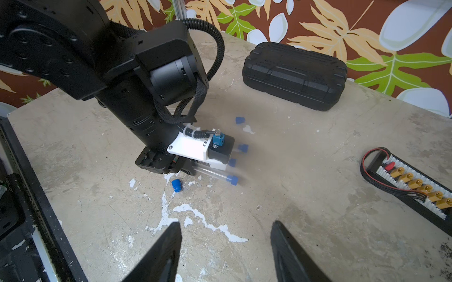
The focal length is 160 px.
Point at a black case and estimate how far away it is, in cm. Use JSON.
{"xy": [303, 76], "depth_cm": 37.7}
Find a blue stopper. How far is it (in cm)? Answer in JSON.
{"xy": [176, 182], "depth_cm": 30.8}
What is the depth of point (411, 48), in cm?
36.5
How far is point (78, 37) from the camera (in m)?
0.13
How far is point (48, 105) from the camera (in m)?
0.46
